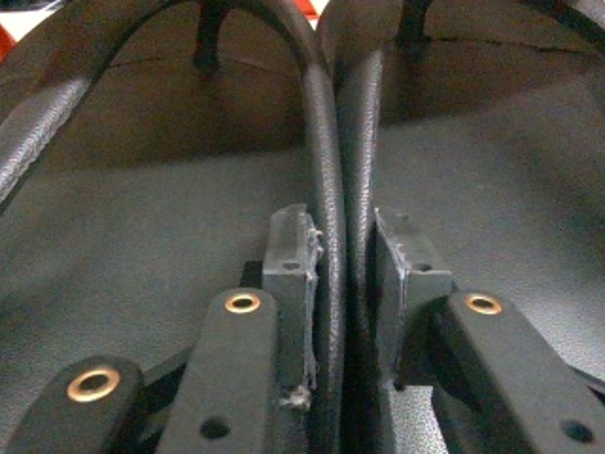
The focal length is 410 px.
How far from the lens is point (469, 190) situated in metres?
0.139

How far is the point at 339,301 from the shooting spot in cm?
8.5

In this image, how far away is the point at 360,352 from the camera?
0.088 meters

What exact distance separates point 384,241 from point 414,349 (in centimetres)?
2.2

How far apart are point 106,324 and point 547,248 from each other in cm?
12.8

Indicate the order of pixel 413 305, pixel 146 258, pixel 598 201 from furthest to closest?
pixel 598 201, pixel 146 258, pixel 413 305

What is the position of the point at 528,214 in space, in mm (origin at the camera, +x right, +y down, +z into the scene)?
(74, -4, 134)

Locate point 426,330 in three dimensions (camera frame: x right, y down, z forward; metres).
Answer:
(0.023, 0.019, 0.076)

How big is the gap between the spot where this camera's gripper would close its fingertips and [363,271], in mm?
24

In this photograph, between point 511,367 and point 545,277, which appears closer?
point 511,367

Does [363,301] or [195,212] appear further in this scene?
[195,212]

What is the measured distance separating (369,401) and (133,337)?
5.9cm

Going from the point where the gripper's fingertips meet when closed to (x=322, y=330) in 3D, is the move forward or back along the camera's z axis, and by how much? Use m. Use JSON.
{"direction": "back", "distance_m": 0.029}

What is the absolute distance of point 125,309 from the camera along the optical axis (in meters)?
0.106

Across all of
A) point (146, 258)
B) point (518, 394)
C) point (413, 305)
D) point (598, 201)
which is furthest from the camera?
point (598, 201)

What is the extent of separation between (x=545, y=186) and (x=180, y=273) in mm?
124

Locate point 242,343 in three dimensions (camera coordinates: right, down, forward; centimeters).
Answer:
(-0.9, 1.7, 6.0)

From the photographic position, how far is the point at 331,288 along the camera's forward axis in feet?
0.280

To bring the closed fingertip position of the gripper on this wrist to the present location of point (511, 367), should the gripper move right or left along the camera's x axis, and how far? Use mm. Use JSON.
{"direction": "right", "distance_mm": 19}

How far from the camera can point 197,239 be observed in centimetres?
12.1

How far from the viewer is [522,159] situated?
14.9 centimetres

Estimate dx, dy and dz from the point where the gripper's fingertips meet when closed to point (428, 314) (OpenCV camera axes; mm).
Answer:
(14, 9, -38)

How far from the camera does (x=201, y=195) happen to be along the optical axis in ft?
0.437

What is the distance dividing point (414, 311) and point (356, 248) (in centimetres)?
2.1

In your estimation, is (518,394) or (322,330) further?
(322,330)

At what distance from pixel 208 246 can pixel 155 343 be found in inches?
1.21

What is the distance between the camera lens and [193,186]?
0.136m
